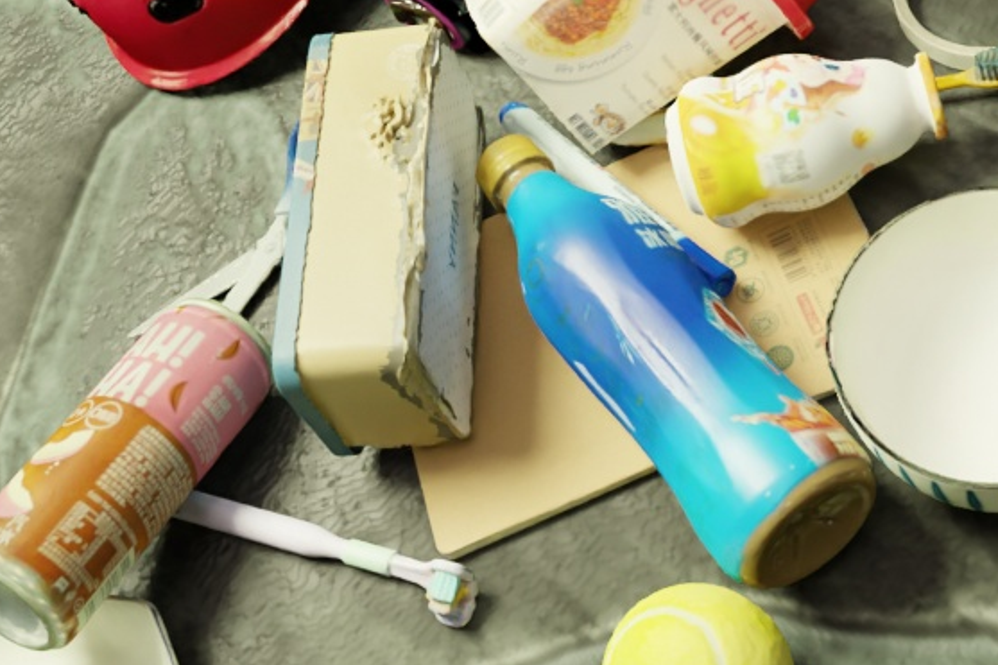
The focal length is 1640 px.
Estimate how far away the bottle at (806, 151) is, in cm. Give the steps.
Endpoints: (671, 164), (938, 96)
Real size ≈ 11.1 cm
Size in the image = √((938 − 671)² + (164 − 96)²) = 276 px
Depth = focal length × real size ÷ size in the image = 1640 × 11.1 ÷ 276 = 66.0 cm
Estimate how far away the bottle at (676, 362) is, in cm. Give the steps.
Endpoints: (505, 134), (830, 561)
Real size ≈ 20.6 cm
Size in the image = √((830 − 505)² + (561 − 134)²) = 537 px
Depth = focal length × real size ÷ size in the image = 1640 × 20.6 ÷ 537 = 62.9 cm
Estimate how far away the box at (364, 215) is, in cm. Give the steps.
Endpoints: (388, 28), (369, 449)
Real size ≈ 17.3 cm
Size in the image = √((388 − 369)² + (449 − 28)²) = 421 px
Depth = focal length × real size ÷ size in the image = 1640 × 17.3 ÷ 421 = 67.4 cm
